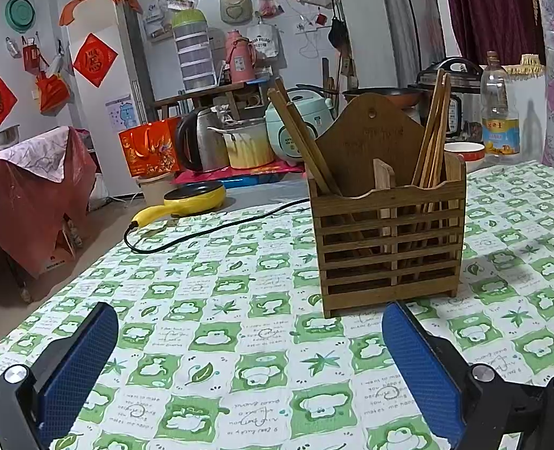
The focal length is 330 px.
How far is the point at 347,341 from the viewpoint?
0.881 ft

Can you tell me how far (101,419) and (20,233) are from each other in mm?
1477

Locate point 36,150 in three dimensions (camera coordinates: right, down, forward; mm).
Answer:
(-1213, -370, 1303)

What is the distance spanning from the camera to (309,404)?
20.8 centimetres

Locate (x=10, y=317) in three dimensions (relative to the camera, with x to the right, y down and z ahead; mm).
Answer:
(-1308, 483, 1184)

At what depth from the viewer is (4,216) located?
43.13 inches

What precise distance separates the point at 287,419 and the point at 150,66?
2.771m

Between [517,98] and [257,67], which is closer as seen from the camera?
[517,98]

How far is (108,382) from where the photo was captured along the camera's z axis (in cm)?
23.7

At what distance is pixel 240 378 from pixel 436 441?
15.6 cm

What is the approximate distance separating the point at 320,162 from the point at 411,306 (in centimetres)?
16.5

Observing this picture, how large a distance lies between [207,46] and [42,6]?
1874 mm

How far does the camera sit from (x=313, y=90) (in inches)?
36.95

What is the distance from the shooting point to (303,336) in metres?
0.285

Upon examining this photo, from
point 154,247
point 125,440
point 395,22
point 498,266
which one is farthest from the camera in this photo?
point 395,22

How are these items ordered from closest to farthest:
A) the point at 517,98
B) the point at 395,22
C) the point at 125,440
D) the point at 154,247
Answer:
the point at 125,440
the point at 154,247
the point at 517,98
the point at 395,22

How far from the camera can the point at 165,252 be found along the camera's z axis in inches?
20.39

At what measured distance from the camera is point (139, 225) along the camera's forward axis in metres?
0.596

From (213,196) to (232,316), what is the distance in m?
0.447

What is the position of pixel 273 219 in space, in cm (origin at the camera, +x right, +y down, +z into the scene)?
(-0.7, -0.9, 58.2)

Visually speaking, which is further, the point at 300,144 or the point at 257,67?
the point at 257,67

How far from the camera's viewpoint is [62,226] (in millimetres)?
1584

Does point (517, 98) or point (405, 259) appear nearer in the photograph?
point (405, 259)
